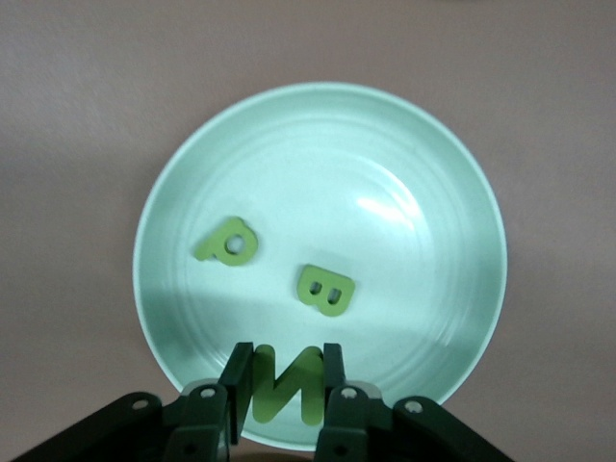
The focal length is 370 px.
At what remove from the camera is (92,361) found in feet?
0.716

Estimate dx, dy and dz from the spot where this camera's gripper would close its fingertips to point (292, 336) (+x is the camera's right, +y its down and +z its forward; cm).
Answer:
(-0.1, -0.3, 5.5)

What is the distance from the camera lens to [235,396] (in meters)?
0.125

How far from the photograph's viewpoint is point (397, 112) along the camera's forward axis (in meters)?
0.191

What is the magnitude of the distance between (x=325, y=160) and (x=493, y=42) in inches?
4.67

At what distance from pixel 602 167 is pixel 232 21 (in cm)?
23.5

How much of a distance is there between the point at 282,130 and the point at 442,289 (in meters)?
0.129

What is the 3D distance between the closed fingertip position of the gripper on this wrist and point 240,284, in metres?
0.067

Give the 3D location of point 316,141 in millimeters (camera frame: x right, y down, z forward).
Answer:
(3, -51, 203)

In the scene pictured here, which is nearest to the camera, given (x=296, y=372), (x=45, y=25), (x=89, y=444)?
(x=89, y=444)

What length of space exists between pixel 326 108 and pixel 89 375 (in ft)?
0.676

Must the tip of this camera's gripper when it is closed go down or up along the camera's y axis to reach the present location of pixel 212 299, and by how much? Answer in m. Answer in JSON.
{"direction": "up", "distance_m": 0.025}

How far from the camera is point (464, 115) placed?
0.216 m

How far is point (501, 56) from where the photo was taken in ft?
0.701

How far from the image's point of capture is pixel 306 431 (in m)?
0.214

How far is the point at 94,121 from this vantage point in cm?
20.1

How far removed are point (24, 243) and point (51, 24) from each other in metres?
0.118

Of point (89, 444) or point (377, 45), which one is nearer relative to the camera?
point (89, 444)

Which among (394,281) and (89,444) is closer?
(89,444)

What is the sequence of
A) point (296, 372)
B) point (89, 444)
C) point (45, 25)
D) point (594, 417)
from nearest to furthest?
1. point (89, 444)
2. point (296, 372)
3. point (45, 25)
4. point (594, 417)

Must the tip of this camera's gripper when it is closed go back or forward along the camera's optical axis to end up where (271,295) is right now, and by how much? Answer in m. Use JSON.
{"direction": "forward", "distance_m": 0.051}

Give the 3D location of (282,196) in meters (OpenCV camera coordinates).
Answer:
(-0.016, -0.021, 0.209)

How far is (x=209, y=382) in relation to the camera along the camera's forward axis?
4.95 inches

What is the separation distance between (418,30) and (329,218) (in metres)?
0.117

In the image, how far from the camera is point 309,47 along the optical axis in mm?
205

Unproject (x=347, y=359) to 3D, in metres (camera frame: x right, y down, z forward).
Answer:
(0.022, 0.075, 0.224)

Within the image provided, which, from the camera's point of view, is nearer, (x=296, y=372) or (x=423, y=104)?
(x=296, y=372)
